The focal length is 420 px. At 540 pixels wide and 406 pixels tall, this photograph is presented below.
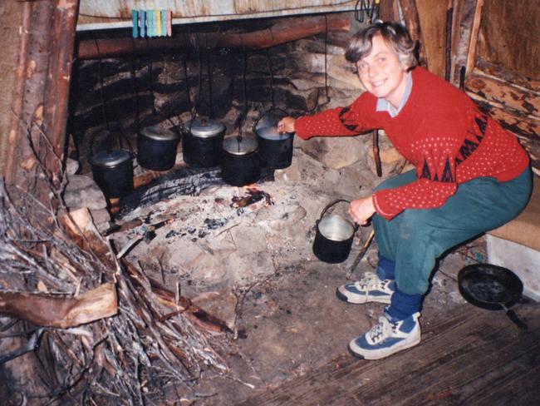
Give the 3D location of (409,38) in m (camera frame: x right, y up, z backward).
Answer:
(0.76, 0.89, -2.28)

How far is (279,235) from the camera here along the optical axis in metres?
3.58

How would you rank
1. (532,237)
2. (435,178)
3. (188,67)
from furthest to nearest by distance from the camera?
(188,67) → (532,237) → (435,178)

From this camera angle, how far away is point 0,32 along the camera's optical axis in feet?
6.95

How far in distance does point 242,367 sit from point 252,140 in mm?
1643

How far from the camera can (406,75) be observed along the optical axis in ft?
7.79

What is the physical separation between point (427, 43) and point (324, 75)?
86 cm

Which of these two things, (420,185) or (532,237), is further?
(532,237)

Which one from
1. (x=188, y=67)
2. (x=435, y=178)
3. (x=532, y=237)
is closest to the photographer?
(x=435, y=178)

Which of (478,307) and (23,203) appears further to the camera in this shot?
(478,307)

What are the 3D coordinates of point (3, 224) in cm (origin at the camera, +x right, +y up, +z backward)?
(-138, -11, -217)

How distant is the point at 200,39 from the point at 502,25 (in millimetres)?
2219

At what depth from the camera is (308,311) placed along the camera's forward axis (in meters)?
3.01

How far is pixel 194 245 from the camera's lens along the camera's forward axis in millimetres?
3281

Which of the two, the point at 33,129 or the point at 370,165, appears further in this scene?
the point at 370,165

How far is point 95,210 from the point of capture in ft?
8.41

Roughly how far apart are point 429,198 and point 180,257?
189cm

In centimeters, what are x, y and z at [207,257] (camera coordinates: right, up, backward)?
(-48, -42, -324)

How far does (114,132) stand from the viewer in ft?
10.7

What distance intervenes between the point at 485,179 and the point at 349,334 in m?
1.33

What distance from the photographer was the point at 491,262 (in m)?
3.30

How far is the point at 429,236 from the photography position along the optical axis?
8.02 feet

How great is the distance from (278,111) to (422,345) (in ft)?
7.32
